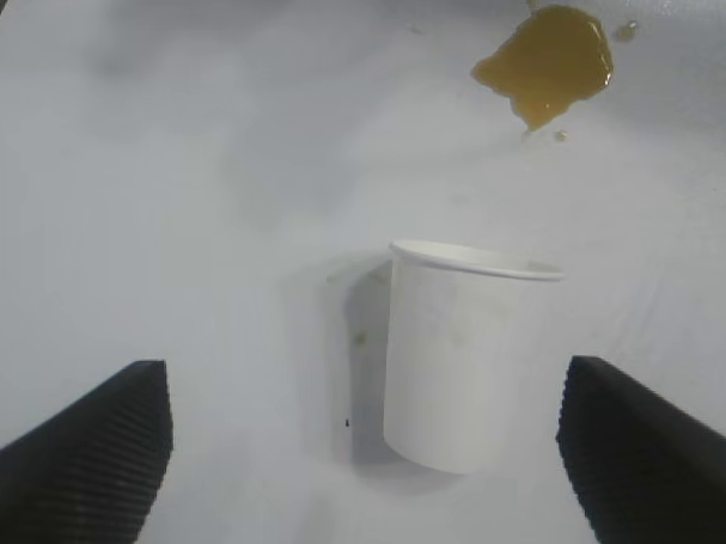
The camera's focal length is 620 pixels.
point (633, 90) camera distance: 26.6 centimeters
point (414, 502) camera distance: 27.6 centimeters
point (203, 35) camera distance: 28.0 centimeters
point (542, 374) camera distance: 26.9 centimeters
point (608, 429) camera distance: 10.3 centimeters
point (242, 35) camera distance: 27.9 centimeters
